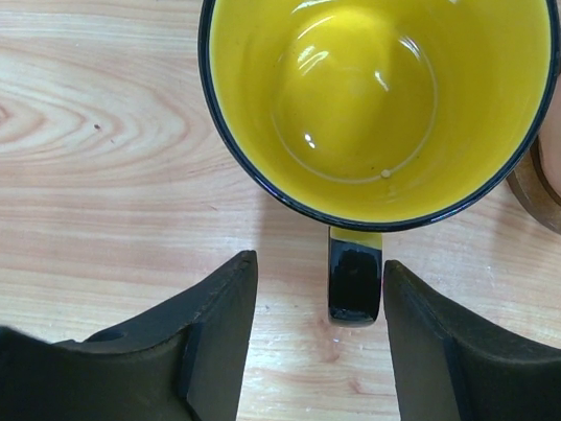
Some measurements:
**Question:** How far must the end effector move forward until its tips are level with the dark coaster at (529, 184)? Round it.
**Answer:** 5 centimetres

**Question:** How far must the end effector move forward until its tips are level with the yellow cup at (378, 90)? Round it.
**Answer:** 5 centimetres

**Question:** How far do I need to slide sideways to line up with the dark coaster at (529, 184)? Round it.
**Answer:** 10 centimetres right

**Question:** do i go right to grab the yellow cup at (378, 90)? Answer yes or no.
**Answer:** Yes

